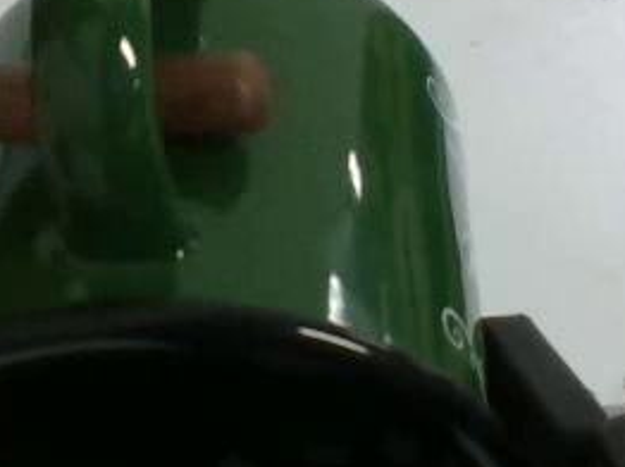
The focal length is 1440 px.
From the viewpoint of this shot, is the point at x=533, y=158 under 20 centimeters away?
no

Okay, the point at x=475, y=20 versus the point at x=425, y=337: which one's closer to the camera?
point at x=425, y=337

Give me the depth of the point at x=5, y=113. (in cm) Just the number.
16.0

Depth estimate for the point at x=22, y=296, please. (in cm) Just the number.
14.4

the depth at the point at x=144, y=110, in cm? Just the number.
13.8

Report the depth value at the point at x=15, y=253. (in cm) Just the number.
14.8

How much distance lies between the point at x=5, y=113 and the point at x=22, y=296, point to point, in cm? Just the number.
2.6

